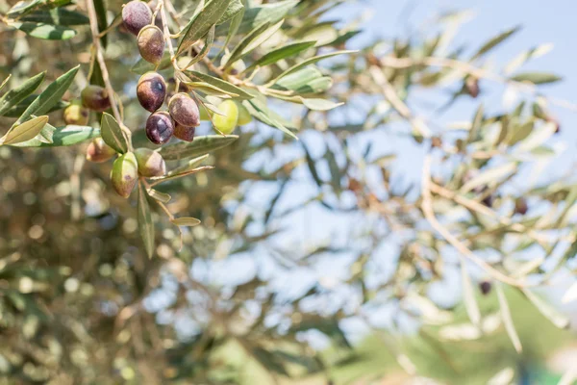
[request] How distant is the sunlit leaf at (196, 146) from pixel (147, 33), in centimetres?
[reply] 8.7 centimetres
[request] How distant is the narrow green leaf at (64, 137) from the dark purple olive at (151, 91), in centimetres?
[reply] 6.5 centimetres
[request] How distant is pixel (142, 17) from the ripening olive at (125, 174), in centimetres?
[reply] 7.4 centimetres
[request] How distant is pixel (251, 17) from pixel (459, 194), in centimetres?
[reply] 28.0 centimetres
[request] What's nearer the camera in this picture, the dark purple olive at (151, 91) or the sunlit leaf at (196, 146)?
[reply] the dark purple olive
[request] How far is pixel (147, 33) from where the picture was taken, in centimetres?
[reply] 43.5 centimetres
